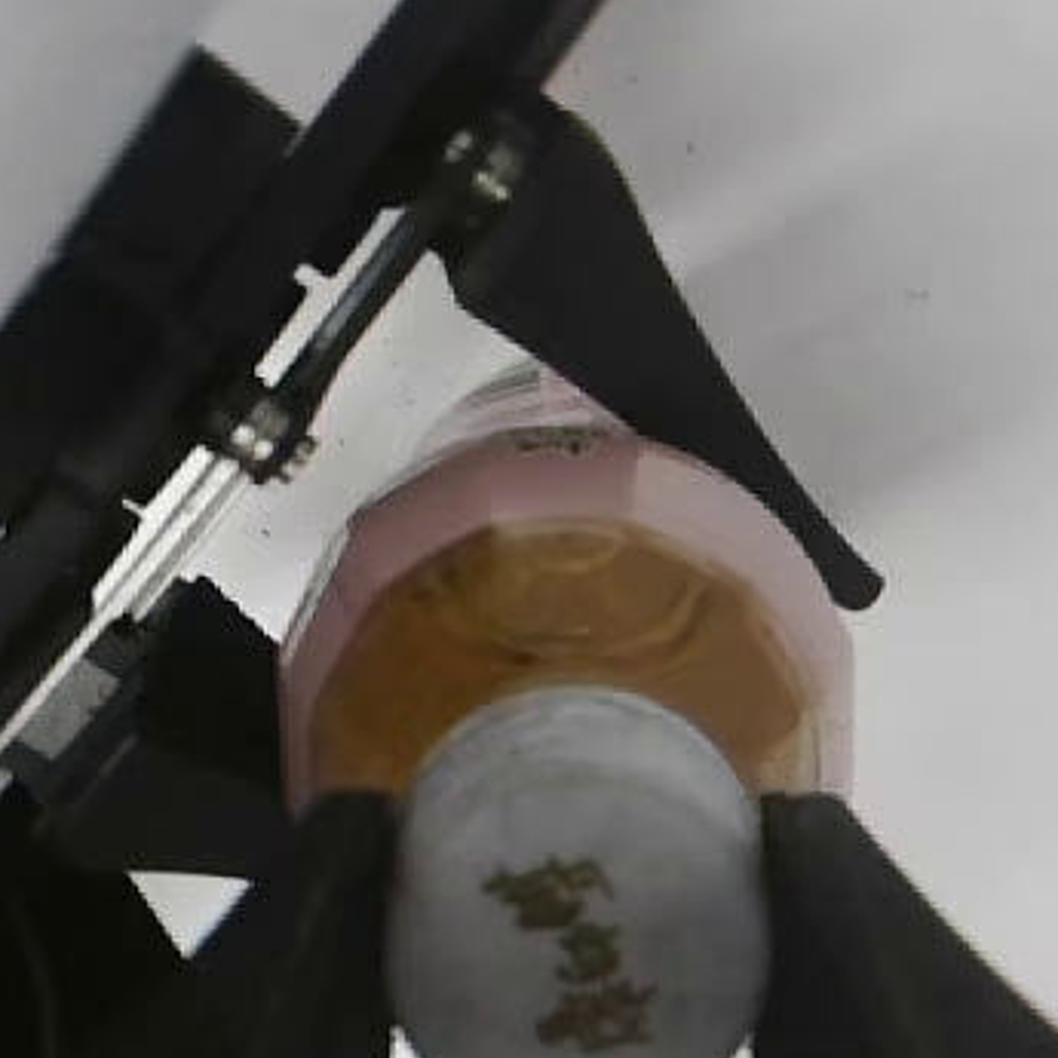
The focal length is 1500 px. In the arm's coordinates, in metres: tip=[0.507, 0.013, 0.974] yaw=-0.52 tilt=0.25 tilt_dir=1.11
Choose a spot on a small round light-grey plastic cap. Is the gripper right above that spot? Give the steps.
Small round light-grey plastic cap: at (575, 952)
Spot straight below the gripper: (581, 914)
Gap right in the image ≈ -0.001 m
Gap up in the image ≈ 0.002 m
Image right, in the arm's axes = (cos(yaw), sin(yaw)) = (cos(-0.52), sin(-0.52)) = (0.868, -0.497)
Image up, in the arm's axes = (-sin(yaw), cos(yaw)) = (0.497, 0.868)
Move = gap right × image right + gap up × image up = -0.001 × (0.868, -0.497) + 0.002 × (0.497, 0.868) = (0.000, 0.002) m
Target = tip + move = (0.507, 0.013) + (0.000, 0.002) = (0.507, 0.015) m
Length of the move = √(0.000² + 0.002²) = 0.002 m
Lined up (within 0.02 m)? 0.002 < 0.02, so yes
